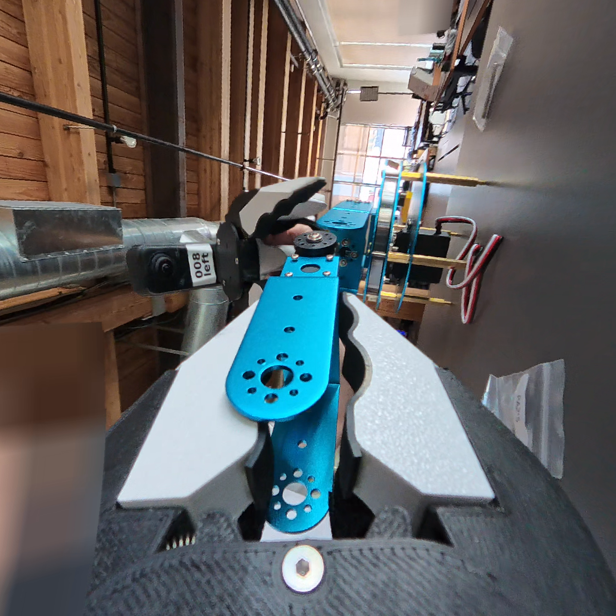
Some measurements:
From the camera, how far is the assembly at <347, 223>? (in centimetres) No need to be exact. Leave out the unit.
19
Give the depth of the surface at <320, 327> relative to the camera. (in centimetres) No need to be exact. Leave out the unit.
10
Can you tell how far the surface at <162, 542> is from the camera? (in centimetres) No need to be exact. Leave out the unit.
6
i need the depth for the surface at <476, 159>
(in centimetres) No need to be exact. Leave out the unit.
31
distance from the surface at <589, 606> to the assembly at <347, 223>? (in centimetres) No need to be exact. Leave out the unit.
17
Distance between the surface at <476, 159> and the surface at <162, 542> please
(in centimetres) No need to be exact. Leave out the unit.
35
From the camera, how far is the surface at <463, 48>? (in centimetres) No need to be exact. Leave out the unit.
274
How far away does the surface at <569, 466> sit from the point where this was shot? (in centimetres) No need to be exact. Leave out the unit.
10
